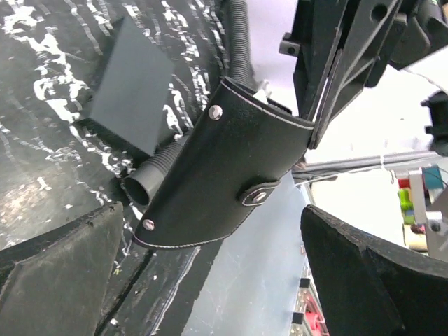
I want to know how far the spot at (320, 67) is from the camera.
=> 18.1 centimetres
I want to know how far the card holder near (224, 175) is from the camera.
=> 16.5 centimetres
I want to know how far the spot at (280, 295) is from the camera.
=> 74.5 centimetres
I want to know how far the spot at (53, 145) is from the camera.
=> 30.8 centimetres
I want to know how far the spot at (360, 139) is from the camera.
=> 50.7 centimetres
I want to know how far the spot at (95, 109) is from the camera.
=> 33.0 centimetres
